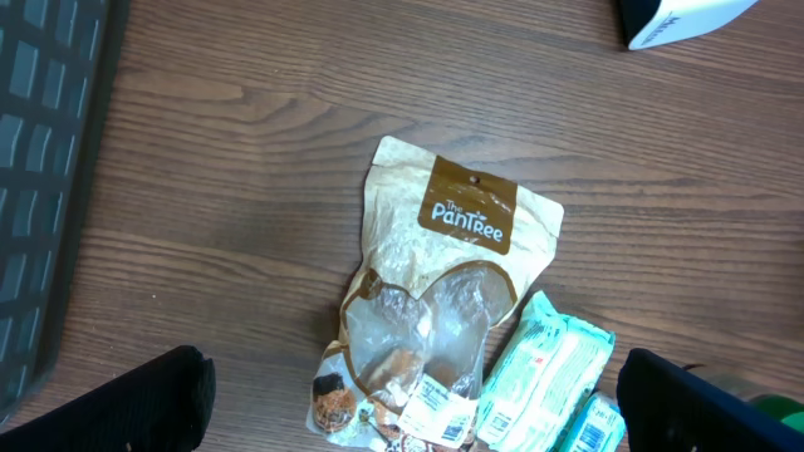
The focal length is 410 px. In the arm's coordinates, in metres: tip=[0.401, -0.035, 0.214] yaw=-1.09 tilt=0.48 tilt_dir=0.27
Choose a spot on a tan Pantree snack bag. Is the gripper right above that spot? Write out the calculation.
Tan Pantree snack bag: pixel (461, 227)
Where the gripper would land: (373, 277)
Offset right in the image ≈ 0.061 m
Offset up in the image ≈ 0.035 m
Image right, in the arm's axes = (cos(yaw), sin(yaw)) = (cos(-1.09), sin(-1.09)) = (0.462, -0.887)
Image up, in the arm's axes = (-sin(yaw), cos(yaw)) = (0.887, 0.462)
Move = offset right * image right + offset up * image up = 0.061 * (0.462, -0.887) + 0.035 * (0.887, 0.462) = (0.059, -0.038) m
Goal = tip + move = (0.401, -0.035) + (0.059, -0.038) = (0.460, -0.073) m
Length of the move = sqrt(0.059^2 + (-0.038)^2) = 0.070 m
Lined up (within 0.02 m)? 0.070 >= 0.02, so no
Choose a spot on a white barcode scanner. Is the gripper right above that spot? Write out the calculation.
White barcode scanner: pixel (660, 20)
Where the gripper would land: (373, 277)
Offset right in the image ≈ 0.200 m
Offset up in the image ≈ 0.183 m
Image right, in the arm's axes = (cos(yaw), sin(yaw)) = (cos(-1.09), sin(-1.09)) = (0.462, -0.887)
Image up, in the arm's axes = (-sin(yaw), cos(yaw)) = (0.887, 0.462)
Move = offset right * image right + offset up * image up = 0.200 * (0.462, -0.887) + 0.183 * (0.887, 0.462) = (0.255, -0.093) m
Goal = tip + move = (0.401, -0.035) + (0.255, -0.093) = (0.656, -0.128) m
Length of the move = sqrt(0.255^2 + (-0.093)^2) = 0.271 m
Lined up (within 0.02 m)? 0.271 >= 0.02, so no
